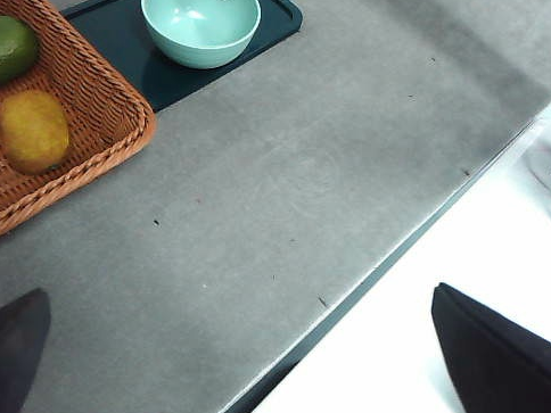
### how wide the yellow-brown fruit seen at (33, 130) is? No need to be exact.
For the yellow-brown fruit seen at (33, 130), the width is 5 centimetres.

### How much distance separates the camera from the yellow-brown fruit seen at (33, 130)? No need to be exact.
The camera depth at the yellow-brown fruit seen at (33, 130) is 42 centimetres.

